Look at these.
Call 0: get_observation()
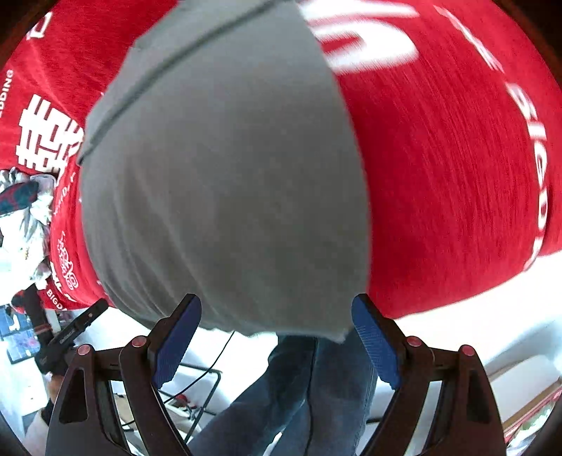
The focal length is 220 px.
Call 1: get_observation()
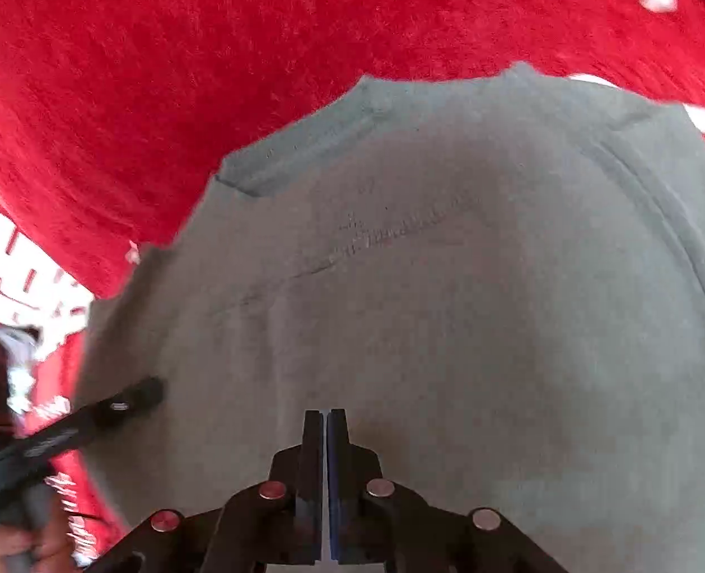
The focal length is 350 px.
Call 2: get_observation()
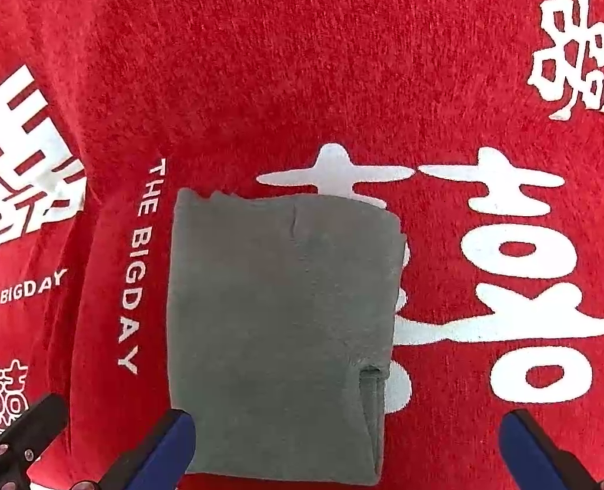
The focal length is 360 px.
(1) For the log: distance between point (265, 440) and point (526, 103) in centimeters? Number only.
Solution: 46.5
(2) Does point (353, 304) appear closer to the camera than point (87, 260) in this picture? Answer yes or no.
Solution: yes
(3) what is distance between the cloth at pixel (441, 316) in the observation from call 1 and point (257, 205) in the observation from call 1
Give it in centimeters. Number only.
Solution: 14.7
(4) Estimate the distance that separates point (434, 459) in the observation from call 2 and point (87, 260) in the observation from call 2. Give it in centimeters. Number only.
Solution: 56.2
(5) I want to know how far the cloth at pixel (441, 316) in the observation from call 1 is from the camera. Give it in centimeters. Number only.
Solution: 14.8
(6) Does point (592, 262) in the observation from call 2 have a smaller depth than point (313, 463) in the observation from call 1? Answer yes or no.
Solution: no
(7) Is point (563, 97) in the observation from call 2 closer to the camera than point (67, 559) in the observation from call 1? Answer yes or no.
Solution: no
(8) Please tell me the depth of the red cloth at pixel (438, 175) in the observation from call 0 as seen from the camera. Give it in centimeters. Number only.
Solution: 10.1
